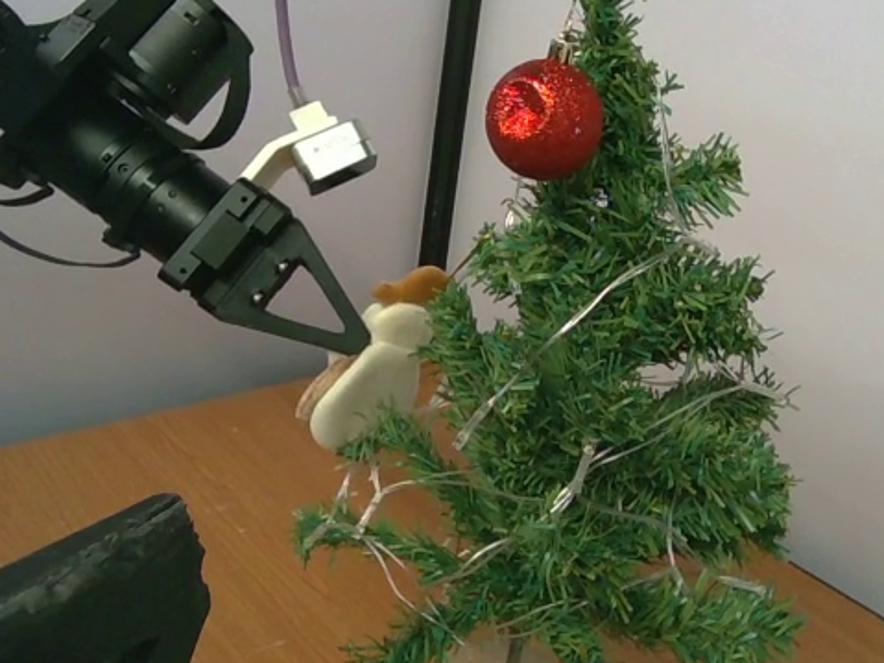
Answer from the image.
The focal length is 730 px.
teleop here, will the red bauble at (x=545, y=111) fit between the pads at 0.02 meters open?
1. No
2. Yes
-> 1
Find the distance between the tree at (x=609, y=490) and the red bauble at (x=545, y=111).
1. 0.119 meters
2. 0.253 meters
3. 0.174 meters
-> 3
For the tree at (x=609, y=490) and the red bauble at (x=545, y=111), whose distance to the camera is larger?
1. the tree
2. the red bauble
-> 1
